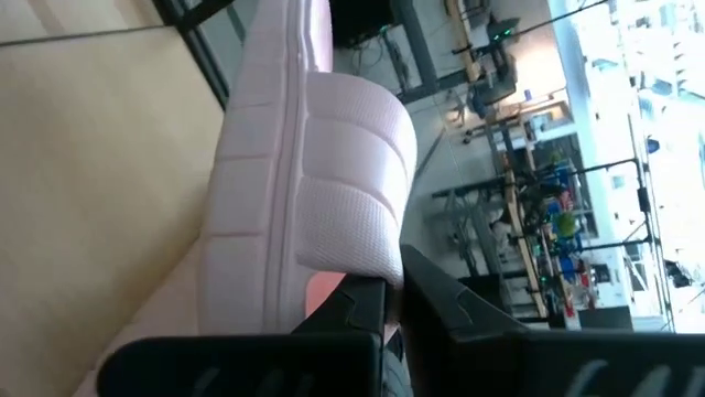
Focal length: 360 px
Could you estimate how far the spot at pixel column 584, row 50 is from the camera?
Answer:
Roughly 361.6 cm from the viewpoint.
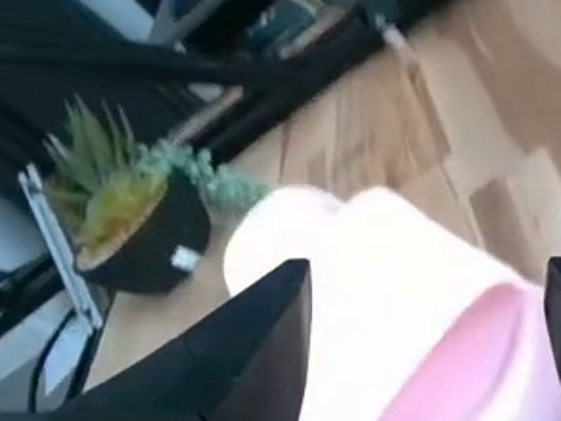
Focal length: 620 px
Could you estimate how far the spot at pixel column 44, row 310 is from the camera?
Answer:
Roughly 66.3 cm from the viewpoint.
